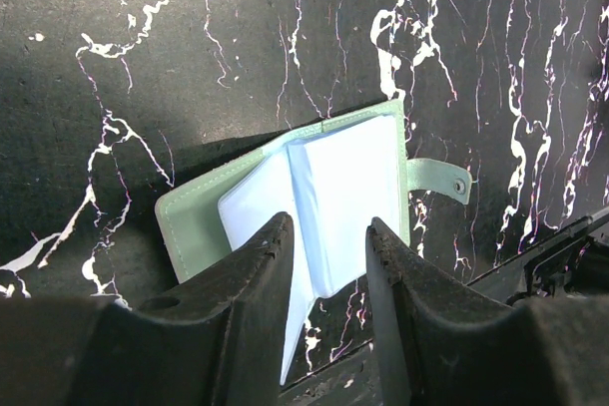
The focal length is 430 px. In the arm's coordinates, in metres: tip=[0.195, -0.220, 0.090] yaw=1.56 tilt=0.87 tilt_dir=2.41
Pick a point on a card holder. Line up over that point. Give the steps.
Card holder: pixel (188, 216)
Where the gripper would land: (241, 179)
Error right in the image ≈ -0.025 m
Error up in the image ≈ -0.014 m
Image right, in the arm's axes = (cos(yaw), sin(yaw)) = (cos(1.56), sin(1.56)) = (0.011, 1.000)
Image up, in the arm's axes = (-sin(yaw), cos(yaw)) = (-1.000, 0.011)
Move = error right × image right + error up × image up = -0.025 × (0.011, 1.000) + (-0.014) × (-1.000, 0.011) = (0.014, -0.025) m
Target = tip + move = (0.195, -0.220) + (0.014, -0.025) = (0.209, -0.245) m
Length of the move = √(0.014² + (-0.025)²) = 0.029 m
Lined up before the move (within 0.02 m)? 0.029 ≥ 0.02, so no
